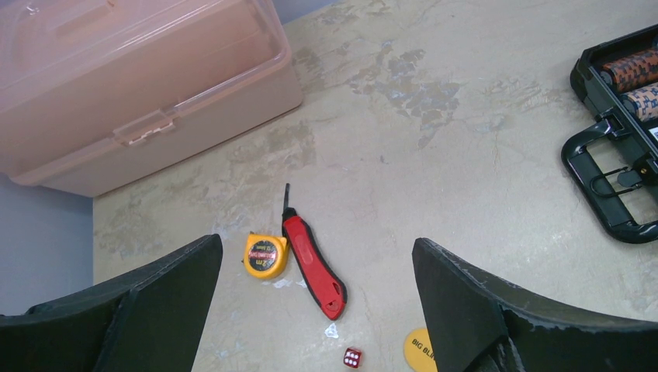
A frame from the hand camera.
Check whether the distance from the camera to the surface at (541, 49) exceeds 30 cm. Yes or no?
Yes.
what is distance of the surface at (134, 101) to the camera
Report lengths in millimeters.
The surface at (134, 101) lies at roughly 409 mm from the camera.
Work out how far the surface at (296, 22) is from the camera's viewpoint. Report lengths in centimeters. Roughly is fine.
Looking through the camera, the surface at (296, 22) is about 61 cm away.
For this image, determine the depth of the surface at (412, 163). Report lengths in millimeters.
The surface at (412, 163) is at a depth of 458 mm.
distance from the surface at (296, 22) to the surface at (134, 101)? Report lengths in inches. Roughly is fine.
The segment joining the surface at (296, 22) and the surface at (134, 101) has a length of 13 in.
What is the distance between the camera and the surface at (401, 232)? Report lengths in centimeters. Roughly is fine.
Along the camera's viewing axis, the surface at (401, 232) is 43 cm out.
